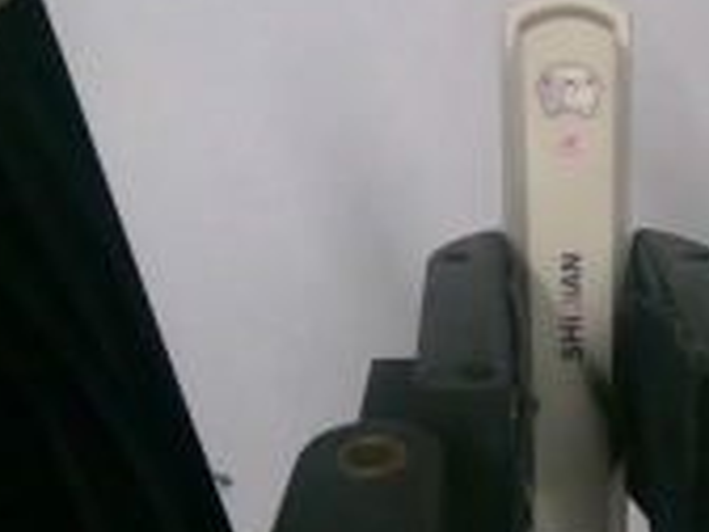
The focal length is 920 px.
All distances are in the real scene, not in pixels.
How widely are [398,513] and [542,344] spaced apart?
0.096 ft

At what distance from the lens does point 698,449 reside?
7.1 centimetres

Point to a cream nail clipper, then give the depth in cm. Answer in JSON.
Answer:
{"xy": [567, 200], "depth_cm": 8.4}

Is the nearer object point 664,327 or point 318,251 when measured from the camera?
point 664,327

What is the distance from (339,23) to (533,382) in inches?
4.41

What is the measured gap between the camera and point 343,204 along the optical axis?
0.573 ft

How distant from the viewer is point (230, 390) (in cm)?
17.4

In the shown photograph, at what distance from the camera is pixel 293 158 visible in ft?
0.58

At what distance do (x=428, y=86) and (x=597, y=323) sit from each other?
9.8 centimetres

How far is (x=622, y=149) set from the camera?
3.31 inches

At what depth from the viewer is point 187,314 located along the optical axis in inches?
6.99

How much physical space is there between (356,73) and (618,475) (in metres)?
0.11

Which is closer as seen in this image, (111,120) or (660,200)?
(660,200)

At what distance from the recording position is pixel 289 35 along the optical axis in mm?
183

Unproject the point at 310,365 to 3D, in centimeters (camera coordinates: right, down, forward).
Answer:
(-0.7, 1.8, 17.1)

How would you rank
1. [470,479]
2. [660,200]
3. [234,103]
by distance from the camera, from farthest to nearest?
[234,103]
[660,200]
[470,479]

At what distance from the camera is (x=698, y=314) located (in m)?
0.08

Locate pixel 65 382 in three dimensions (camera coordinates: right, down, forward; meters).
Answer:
(-0.061, 0.025, 0.208)
